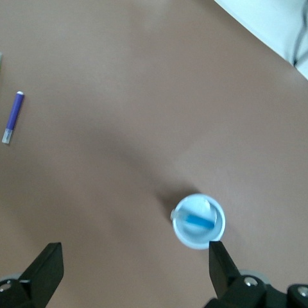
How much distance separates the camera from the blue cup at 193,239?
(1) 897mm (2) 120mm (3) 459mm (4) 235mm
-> 3
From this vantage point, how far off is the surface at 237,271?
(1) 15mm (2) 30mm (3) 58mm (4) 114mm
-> 4
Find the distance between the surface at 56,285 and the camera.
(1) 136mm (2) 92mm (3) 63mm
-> 1
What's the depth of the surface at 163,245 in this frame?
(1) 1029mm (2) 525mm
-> 2
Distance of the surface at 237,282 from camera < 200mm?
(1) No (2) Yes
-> 2
